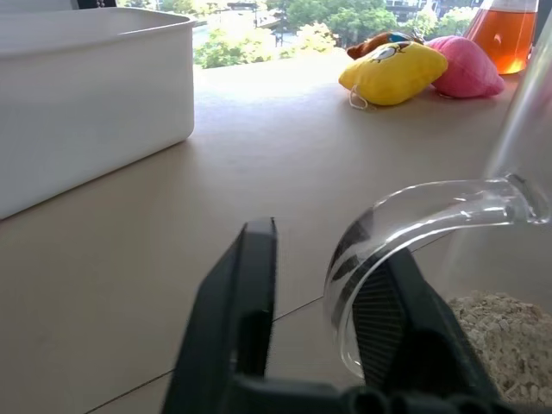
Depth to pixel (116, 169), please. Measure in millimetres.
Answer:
253
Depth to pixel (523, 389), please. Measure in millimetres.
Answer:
103
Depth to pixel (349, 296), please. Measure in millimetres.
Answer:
77
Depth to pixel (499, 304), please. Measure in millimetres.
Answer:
129
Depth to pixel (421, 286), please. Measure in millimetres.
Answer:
70
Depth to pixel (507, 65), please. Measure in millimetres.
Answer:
436
